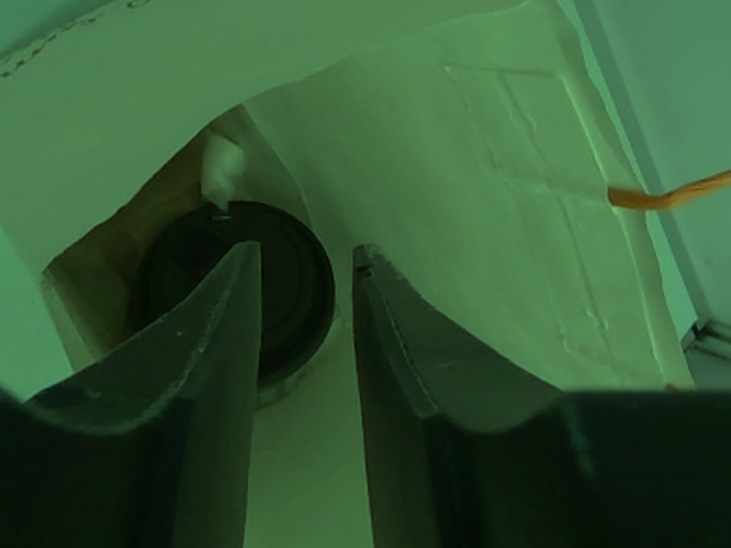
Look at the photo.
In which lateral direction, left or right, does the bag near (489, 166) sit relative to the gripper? Right, no doubt.
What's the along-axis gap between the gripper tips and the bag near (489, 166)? 69 millimeters from the fingertips.
